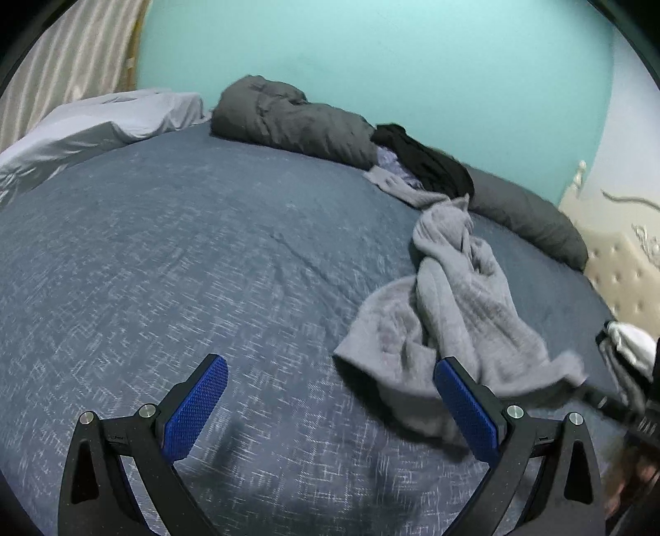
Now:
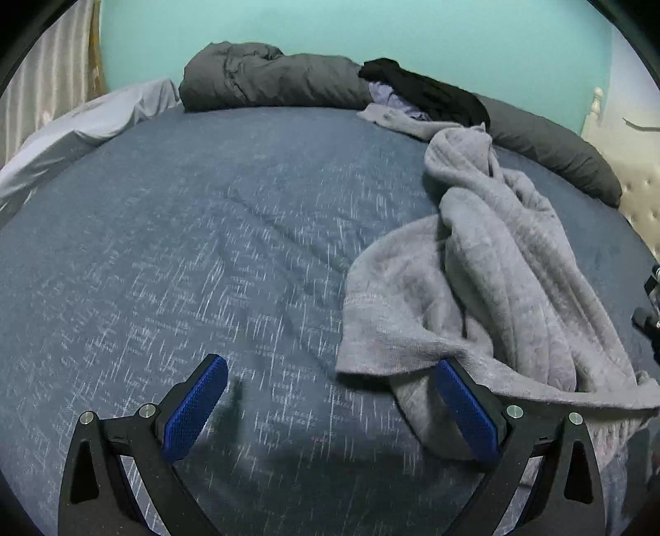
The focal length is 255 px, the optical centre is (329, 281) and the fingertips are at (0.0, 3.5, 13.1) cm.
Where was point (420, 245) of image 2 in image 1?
[405, 294]
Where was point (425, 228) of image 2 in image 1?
[408, 283]
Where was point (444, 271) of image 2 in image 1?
[418, 311]
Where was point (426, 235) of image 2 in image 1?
[409, 288]
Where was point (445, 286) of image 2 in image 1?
[419, 321]
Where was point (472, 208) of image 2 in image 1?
[433, 274]
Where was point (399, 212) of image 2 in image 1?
[392, 270]
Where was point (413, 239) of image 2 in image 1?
[401, 290]
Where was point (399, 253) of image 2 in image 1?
[392, 297]
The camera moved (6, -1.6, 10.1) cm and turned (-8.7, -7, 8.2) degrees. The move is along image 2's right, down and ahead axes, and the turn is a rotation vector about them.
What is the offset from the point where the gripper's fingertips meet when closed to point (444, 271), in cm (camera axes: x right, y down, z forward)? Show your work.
Same point in image 1: (418, 311)
Lens distortion: too large to triangulate
Depth by eye ≈ 16.6 cm
Right of the camera ≈ 8.1 cm
Down from the camera ≈ -0.7 cm
Offset = (right, down, depth) - fingertips = (8.1, -0.7, 16.6) - (0.0, 3.5, 13.1) = (8.1, -4.2, 3.5) cm
Between the fingers? no
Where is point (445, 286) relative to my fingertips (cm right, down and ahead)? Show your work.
Same point in image 1: (419, 321)
Lens distortion: too large to triangulate
Depth by eye ≈ 15.8 cm
Right of the camera ≈ 7.7 cm
Down from the camera ≈ 0.4 cm
Offset = (right, down, depth) - fingertips = (7.7, 0.4, 15.8) - (0.0, 3.5, 13.1) = (7.7, -3.1, 2.7) cm
Between the fingers? no
